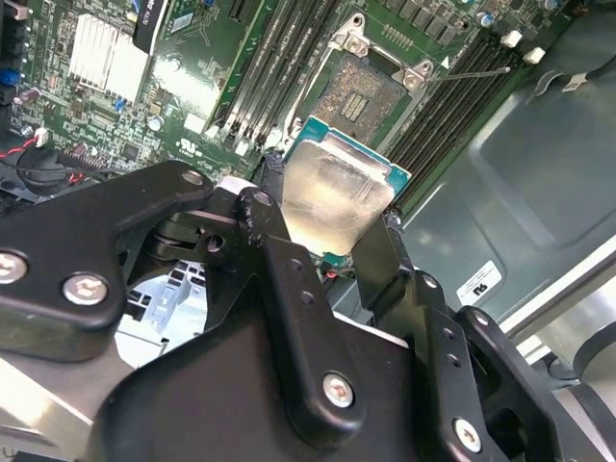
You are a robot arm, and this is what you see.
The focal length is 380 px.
**Question:** the depth at the cpu @ (337, 192)? Roughly is fine.
**Answer:** 0.14 metres

**Question:** What depth would a depth sensor at the camera report for pixel (574, 17)? Roughly is fine.
**Answer:** 0.24 metres

**Question:** Which of these two is further from the camera: pixel (442, 140), pixel (87, 254)?
**Answer:** pixel (442, 140)

**Question:** Checking: how far is pixel (188, 303) from my camera right now? Roughly is fine.
**Answer:** 0.27 metres

**Question:** Give the 3D distance separating pixel (442, 140) and pixel (96, 333). Roughly is fine.
**Answer:** 0.27 metres

